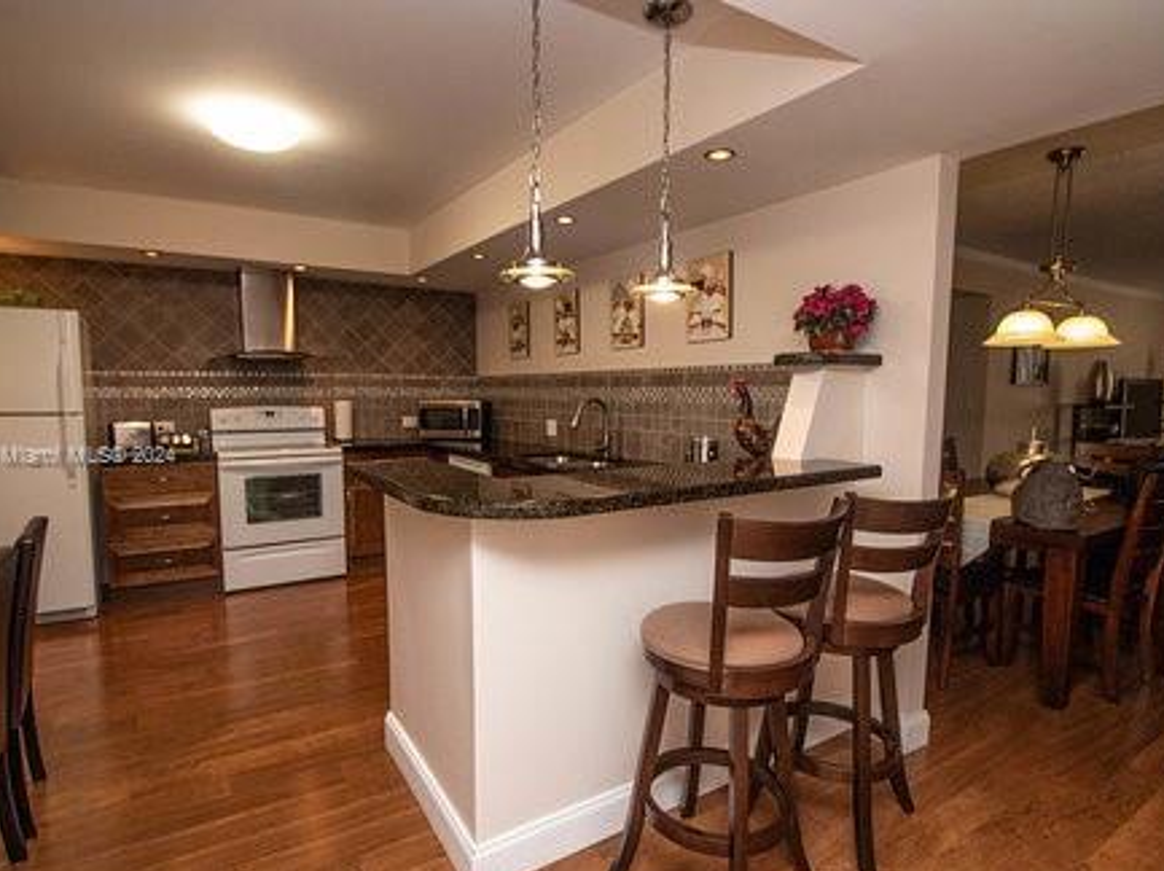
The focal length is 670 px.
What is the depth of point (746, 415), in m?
2.408
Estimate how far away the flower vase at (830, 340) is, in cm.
235.4
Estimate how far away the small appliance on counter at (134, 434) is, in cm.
410.2
